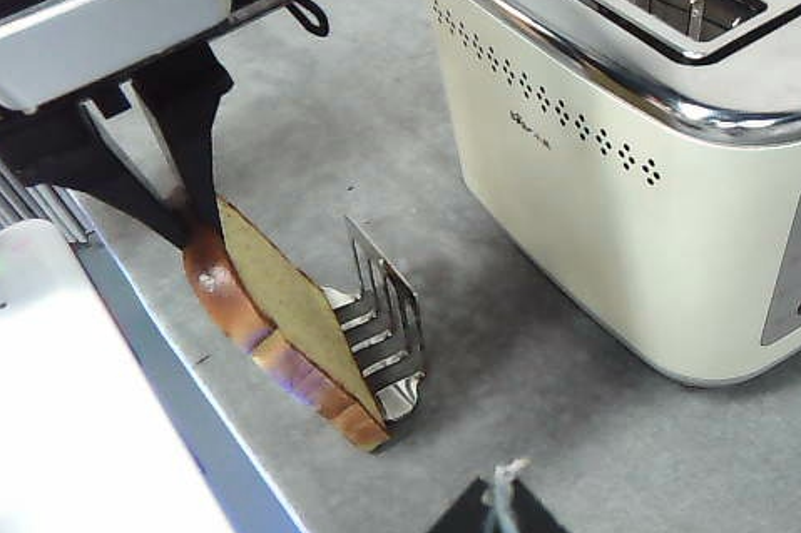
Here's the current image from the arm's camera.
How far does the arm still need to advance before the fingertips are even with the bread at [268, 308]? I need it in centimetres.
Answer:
18.0 centimetres.
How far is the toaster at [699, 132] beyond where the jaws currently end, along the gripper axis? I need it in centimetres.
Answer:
16.0 centimetres.
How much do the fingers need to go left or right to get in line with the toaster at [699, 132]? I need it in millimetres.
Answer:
Right by 68 millimetres.
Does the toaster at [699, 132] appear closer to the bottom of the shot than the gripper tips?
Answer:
No.
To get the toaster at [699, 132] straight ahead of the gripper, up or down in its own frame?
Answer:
Up.
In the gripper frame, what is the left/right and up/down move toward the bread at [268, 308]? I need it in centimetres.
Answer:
Left by 9.7 centimetres, down by 2.4 centimetres.
